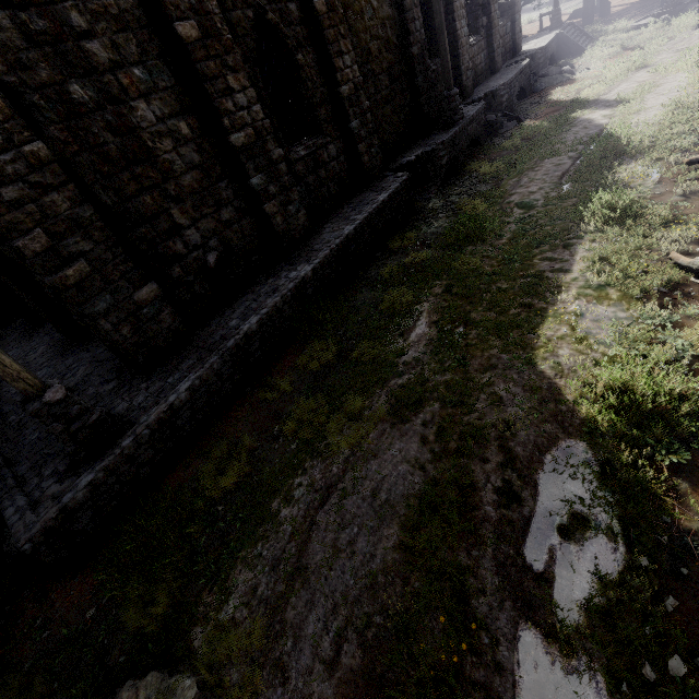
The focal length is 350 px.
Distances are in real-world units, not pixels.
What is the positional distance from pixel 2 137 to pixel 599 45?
3409 centimetres

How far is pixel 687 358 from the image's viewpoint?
4570 mm

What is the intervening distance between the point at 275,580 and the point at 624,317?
20.2 ft

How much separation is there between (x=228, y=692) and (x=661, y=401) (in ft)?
17.7

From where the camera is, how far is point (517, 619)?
310cm

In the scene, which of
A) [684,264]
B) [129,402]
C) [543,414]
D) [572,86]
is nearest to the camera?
[543,414]

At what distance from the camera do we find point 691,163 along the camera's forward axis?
809 cm

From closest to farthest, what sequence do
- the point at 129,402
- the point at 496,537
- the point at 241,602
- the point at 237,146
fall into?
the point at 496,537, the point at 241,602, the point at 129,402, the point at 237,146

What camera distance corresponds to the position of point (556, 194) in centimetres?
943

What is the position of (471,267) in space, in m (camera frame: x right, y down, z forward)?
(2.69, -1.82, 7.73)

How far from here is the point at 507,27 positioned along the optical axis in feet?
70.6

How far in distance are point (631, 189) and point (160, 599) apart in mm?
11848

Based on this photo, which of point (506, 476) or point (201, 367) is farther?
point (201, 367)

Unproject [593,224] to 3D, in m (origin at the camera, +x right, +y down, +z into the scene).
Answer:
(5.21, -2.67, 7.45)

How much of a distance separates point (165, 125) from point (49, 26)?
1.97 m

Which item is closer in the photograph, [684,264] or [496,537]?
[496,537]

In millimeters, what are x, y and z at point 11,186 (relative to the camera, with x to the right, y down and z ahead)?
(-5240, -2531, 5418)

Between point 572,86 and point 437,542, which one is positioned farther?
point 572,86

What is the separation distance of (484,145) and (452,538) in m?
15.9

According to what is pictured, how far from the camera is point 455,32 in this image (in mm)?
15992

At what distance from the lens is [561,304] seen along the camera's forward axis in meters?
6.04

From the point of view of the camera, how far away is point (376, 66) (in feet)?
40.4

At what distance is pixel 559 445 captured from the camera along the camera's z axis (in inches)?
164
